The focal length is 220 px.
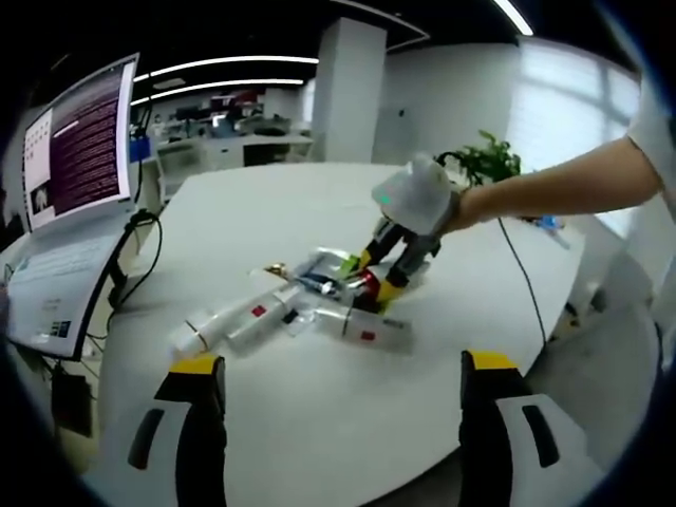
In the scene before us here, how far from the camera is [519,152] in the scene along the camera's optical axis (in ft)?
5.560

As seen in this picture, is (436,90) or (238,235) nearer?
(238,235)

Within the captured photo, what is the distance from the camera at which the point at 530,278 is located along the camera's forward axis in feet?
1.374

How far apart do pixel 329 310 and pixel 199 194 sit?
657 millimetres

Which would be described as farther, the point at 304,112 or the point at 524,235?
the point at 304,112

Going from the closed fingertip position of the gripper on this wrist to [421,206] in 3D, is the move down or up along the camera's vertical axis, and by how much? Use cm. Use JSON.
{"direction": "up", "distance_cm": 9.5}

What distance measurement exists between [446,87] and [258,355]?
343.1 cm

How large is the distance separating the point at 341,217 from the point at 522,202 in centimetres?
43.2

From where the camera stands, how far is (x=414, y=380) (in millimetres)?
221

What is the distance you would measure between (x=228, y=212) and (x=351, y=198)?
0.374 m

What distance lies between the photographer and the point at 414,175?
197mm

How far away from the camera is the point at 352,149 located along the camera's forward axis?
2.899 metres

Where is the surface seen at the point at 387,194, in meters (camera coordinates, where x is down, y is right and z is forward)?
(-0.059, 0.045, 0.221)

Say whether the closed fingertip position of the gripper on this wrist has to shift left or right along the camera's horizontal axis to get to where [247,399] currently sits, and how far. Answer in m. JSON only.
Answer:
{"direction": "left", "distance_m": 0.096}

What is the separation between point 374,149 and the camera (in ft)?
12.496

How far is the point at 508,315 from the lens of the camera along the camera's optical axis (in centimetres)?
31.4

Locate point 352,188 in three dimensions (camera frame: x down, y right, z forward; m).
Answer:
(-0.230, 0.033, 0.784)

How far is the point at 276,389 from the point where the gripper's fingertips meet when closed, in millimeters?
138

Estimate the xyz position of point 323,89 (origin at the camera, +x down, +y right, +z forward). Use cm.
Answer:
(-221.0, -26.0, 245.1)

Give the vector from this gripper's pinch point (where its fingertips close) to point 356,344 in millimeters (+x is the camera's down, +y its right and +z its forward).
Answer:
(63, 19, 137)

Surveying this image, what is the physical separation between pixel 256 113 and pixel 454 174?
4.144 meters

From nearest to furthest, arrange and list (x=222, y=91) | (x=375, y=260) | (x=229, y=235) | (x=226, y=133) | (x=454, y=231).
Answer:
(x=375, y=260) < (x=229, y=235) < (x=454, y=231) < (x=226, y=133) < (x=222, y=91)

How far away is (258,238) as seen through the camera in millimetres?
443

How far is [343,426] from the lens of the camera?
0.172 m

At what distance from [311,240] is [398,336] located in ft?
0.903

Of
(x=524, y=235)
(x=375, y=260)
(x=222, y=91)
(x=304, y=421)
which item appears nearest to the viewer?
(x=304, y=421)

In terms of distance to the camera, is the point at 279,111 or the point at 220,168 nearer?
the point at 220,168
